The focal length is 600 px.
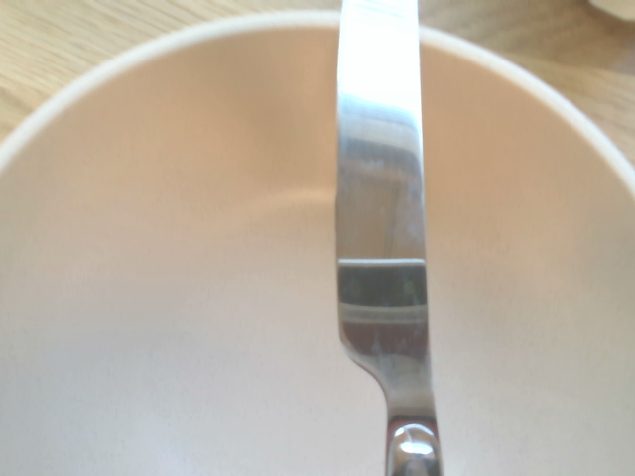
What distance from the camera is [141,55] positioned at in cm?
15.4

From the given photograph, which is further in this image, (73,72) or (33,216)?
(73,72)

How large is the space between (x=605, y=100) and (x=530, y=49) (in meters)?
0.036

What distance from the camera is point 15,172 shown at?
0.155 metres

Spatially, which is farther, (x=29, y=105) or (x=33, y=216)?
(x=29, y=105)

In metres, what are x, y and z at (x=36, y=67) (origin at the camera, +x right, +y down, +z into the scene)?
(-0.119, -0.069, 0.256)

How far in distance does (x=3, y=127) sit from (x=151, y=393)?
0.132 metres

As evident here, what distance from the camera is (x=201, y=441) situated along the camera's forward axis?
0.219 meters

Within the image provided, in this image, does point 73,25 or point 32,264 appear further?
point 73,25

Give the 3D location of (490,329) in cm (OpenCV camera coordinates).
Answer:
(6.0, 3.4, 21.1)

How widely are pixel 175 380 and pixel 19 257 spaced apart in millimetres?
73

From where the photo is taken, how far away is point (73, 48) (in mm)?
257

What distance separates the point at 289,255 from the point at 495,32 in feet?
0.411

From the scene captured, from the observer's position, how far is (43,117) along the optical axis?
0.151m

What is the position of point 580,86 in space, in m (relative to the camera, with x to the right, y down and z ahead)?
(0.105, -0.059, 0.244)

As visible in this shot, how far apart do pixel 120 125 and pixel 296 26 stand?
5.7cm

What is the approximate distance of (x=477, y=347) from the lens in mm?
213

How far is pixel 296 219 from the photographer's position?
223mm

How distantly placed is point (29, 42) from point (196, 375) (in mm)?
158

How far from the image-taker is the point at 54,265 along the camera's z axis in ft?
0.608

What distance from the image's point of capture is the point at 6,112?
0.255 m
